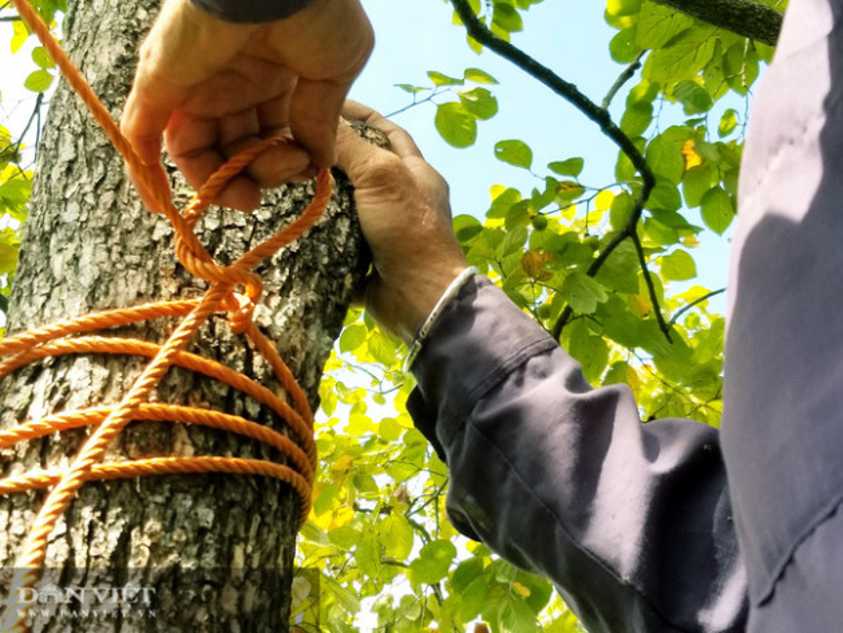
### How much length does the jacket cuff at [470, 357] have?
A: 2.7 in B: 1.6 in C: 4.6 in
C

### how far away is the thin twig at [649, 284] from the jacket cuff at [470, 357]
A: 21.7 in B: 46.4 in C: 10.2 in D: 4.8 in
A

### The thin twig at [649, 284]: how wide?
0.3 in.

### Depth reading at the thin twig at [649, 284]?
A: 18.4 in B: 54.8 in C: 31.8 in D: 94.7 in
B

